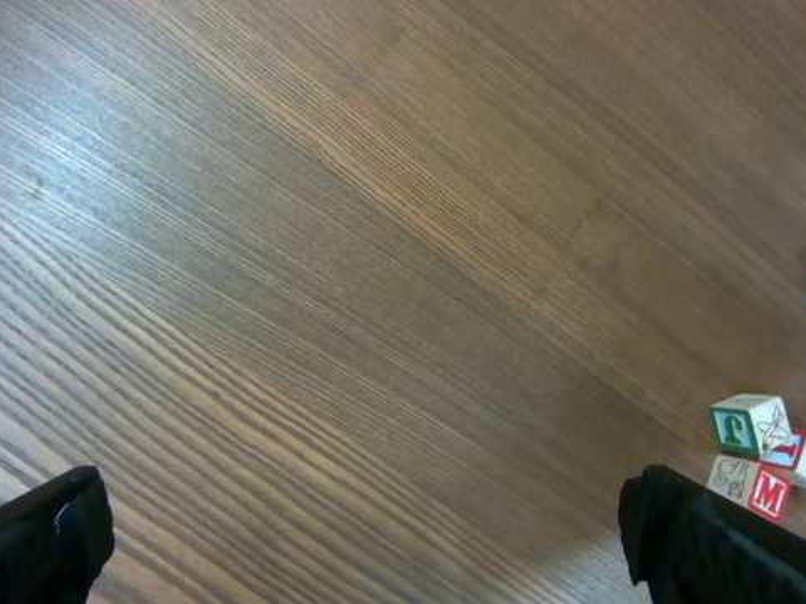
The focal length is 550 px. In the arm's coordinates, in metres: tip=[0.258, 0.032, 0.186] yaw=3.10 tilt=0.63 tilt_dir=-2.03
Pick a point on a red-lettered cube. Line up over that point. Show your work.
Red-lettered cube: pixel (748, 480)
Spot straight below the gripper: (265, 407)
Gap right in the picture ≈ 0.298 m
Gap up in the picture ≈ -0.050 m
Picture right, in the arm's axes = (cos(yaw), sin(yaw)) = (cos(3.10), sin(3.10)) = (-0.999, 0.042)
Picture up, in the arm's axes = (-sin(yaw), cos(yaw)) = (-0.042, -0.999)
Move = gap right × picture right + gap up × picture up = 0.298 × (-0.999, 0.042) + (-0.050) × (-0.042, -0.999) = (-0.296, 0.062) m
New position = tip + move = (0.258, 0.032) + (-0.296, 0.062) = (-0.038, 0.094) m
Distance to move = √((-0.296)² + 0.062²) = 0.302 m
Lined up to begin with (within 0.02 m)? 0.302 ≥ 0.02, so no
